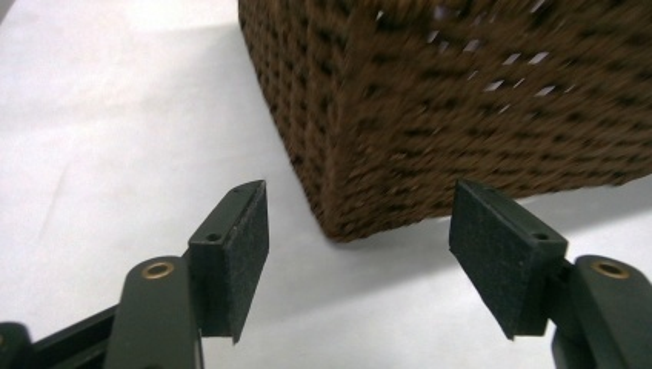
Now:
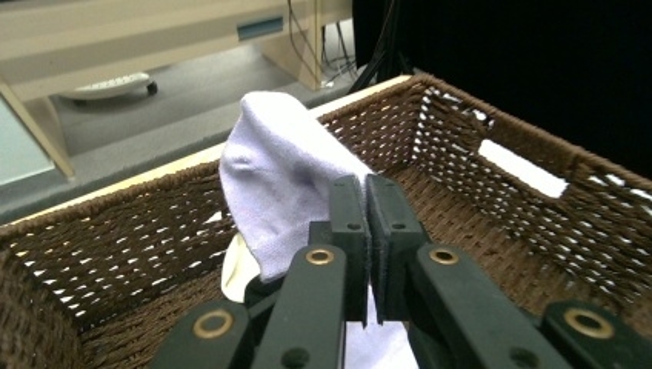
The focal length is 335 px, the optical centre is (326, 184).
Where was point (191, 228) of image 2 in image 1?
out of view
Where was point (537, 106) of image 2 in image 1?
out of view
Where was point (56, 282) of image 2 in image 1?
out of view
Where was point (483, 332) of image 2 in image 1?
on the gripper
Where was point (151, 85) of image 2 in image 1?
out of view
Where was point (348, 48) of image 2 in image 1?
out of view
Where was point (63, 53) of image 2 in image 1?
out of view
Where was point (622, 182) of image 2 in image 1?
out of view
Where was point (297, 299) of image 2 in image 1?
on the gripper
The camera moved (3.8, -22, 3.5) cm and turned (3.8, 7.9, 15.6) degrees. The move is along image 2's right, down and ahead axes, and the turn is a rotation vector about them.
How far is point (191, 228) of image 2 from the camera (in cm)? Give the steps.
Same point in image 1: out of view, so can't triangulate
Depth by eye ~ 27.8 cm
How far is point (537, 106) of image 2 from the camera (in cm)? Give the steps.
Same point in image 1: out of view, so can't triangulate
Depth by eye ~ 116.6 cm
